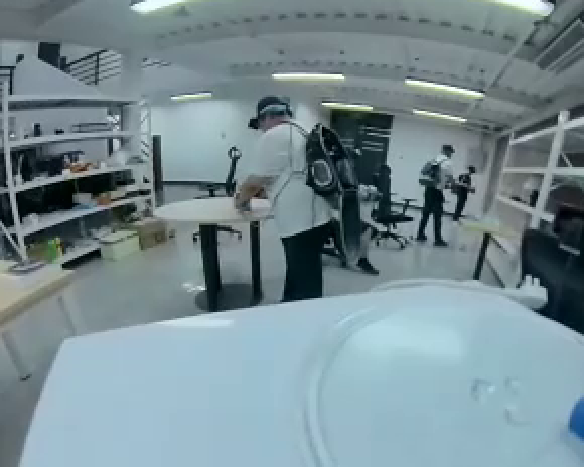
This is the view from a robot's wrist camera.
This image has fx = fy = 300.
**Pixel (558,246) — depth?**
Pixel (558,246) sits about 923 mm away.

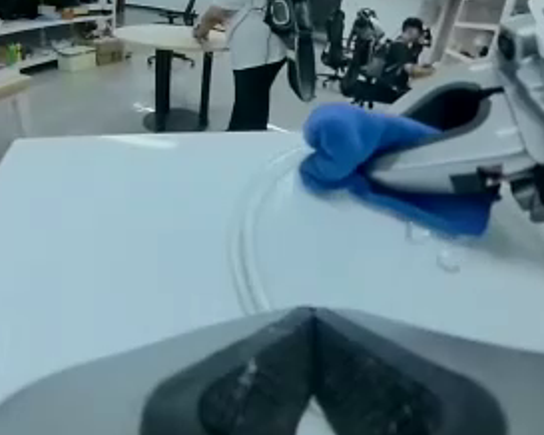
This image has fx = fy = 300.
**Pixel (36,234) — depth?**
Pixel (36,234) sits about 141 mm away.

